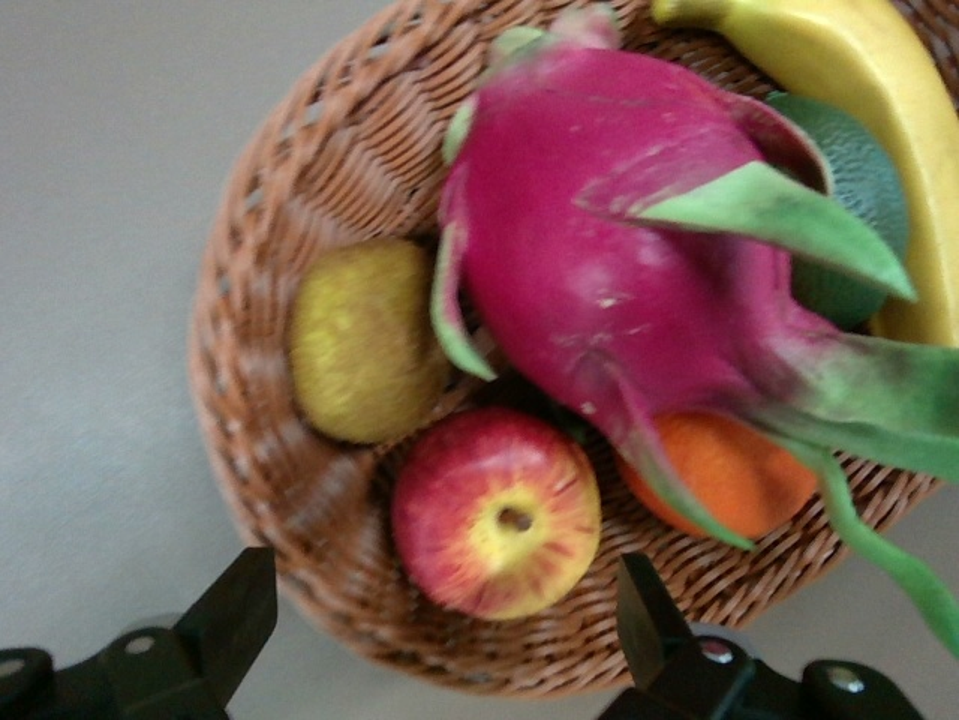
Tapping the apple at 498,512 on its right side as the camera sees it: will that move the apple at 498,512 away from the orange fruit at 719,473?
yes
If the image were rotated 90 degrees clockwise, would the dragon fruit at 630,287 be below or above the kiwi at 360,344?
below
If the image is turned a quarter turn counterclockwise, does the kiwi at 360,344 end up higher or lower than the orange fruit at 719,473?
lower
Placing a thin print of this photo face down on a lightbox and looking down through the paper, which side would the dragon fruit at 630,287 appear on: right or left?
left
